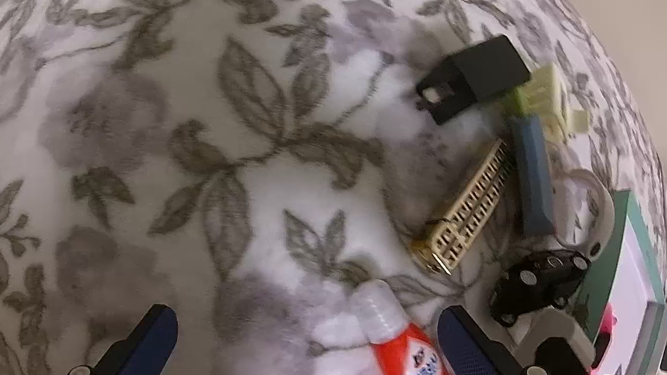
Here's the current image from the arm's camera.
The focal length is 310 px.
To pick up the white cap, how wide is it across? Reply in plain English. The white cap has a width of 1.8 cm.
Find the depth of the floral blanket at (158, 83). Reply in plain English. In this image, the depth of the floral blanket at (158, 83) is roughly 12.4 cm.
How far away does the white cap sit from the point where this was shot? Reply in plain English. The z-distance from the camera to the white cap is 12.0 cm.
